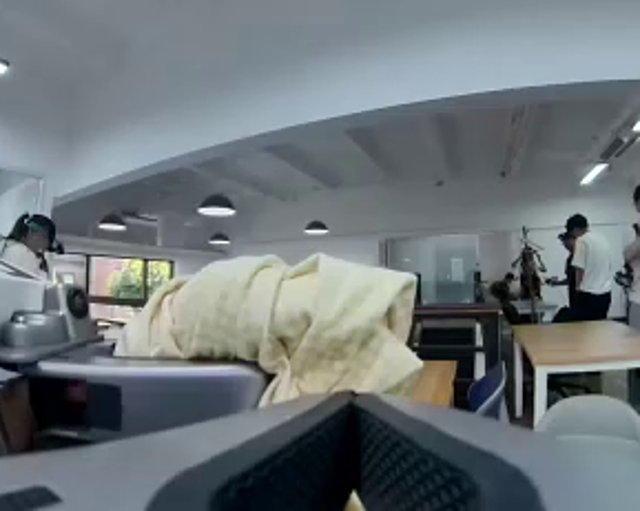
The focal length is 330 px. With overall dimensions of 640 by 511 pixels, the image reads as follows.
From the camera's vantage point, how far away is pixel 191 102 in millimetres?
2445

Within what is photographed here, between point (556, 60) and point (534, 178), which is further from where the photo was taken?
point (534, 178)

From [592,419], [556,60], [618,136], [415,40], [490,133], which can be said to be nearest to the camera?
[592,419]

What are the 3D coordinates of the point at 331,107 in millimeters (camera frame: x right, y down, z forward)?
(52, -876, 1875)

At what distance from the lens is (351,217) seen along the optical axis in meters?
6.927

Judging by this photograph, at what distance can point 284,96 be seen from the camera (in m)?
2.044

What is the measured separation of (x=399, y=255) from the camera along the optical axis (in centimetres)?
675.0

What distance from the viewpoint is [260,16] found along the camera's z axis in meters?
2.209

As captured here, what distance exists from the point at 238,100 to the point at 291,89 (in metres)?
0.439

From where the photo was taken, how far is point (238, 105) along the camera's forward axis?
2.217 metres

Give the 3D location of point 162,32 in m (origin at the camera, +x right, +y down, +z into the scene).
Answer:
(-1.507, -2.023, 2.635)

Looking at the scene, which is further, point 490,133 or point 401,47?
point 490,133

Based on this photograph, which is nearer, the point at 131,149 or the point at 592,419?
the point at 592,419

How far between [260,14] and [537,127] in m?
4.167

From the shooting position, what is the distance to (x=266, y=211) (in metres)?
7.491

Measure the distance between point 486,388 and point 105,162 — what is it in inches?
137.17

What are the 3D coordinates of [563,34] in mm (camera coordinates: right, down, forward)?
(1272, -1187, 1288)

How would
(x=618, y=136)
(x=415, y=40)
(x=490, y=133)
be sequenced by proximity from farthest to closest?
1. (x=490, y=133)
2. (x=618, y=136)
3. (x=415, y=40)

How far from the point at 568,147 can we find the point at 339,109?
496.7 centimetres

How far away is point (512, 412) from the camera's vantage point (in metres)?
2.193

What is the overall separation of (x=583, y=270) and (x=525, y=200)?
344.6cm

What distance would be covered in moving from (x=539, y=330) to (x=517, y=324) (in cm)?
42.6

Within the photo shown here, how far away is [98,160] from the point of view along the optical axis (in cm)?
297.8
